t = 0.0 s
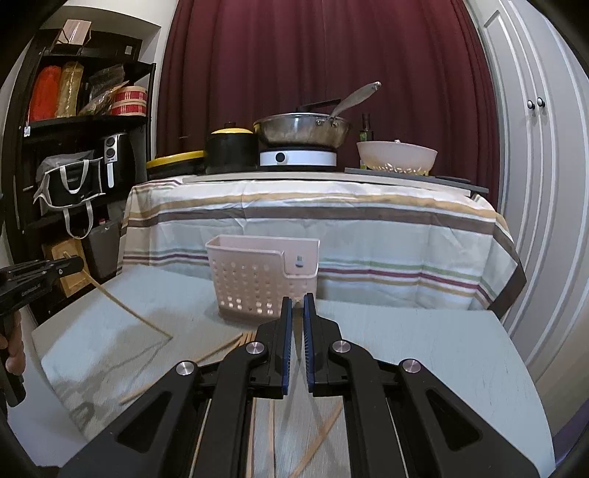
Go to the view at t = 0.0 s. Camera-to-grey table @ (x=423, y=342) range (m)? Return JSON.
{"value_m": 0.321}
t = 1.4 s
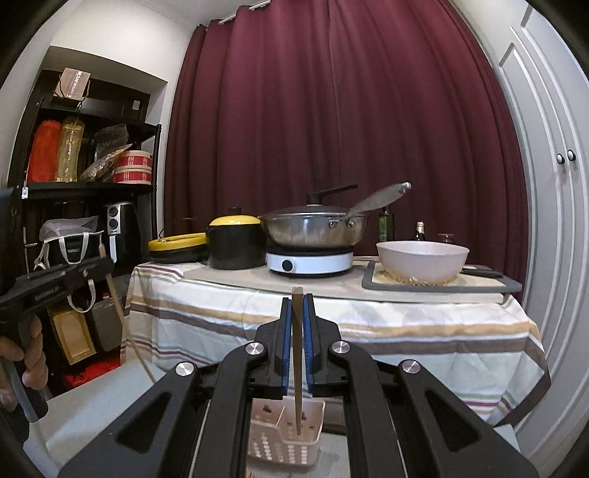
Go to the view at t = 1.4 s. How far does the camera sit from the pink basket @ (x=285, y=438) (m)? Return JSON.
{"value_m": 0.234}
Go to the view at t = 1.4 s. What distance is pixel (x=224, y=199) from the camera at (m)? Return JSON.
{"value_m": 1.086}
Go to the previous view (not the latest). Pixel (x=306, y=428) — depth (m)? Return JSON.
{"value_m": 0.201}
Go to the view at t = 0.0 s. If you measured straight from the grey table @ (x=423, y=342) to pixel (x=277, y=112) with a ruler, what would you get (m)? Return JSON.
{"value_m": 1.083}
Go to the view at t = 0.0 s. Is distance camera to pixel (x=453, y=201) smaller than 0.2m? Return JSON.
{"value": false}
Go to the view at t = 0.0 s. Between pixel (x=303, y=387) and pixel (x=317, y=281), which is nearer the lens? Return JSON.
{"value": "pixel (x=303, y=387)"}
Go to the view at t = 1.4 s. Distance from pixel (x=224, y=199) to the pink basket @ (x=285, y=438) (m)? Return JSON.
{"value_m": 1.055}
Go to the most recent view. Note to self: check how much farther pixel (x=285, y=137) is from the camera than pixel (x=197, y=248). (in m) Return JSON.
{"value_m": 0.150}
